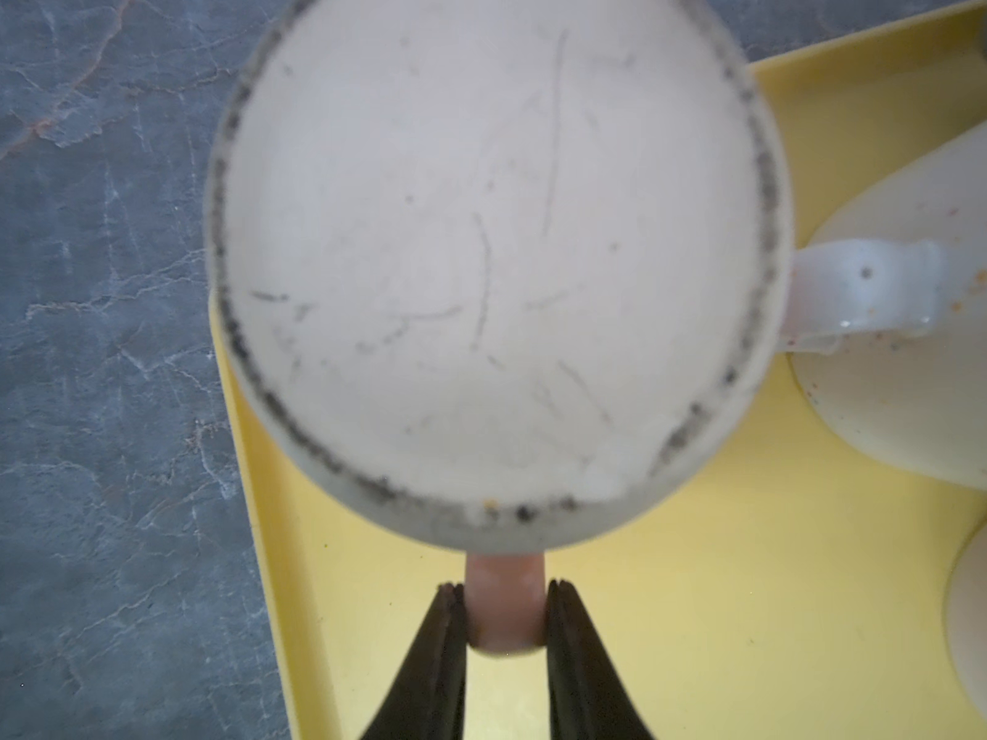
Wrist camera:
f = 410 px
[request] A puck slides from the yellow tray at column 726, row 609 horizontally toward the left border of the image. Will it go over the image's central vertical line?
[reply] Yes
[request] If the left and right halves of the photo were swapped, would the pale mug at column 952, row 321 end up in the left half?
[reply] Yes
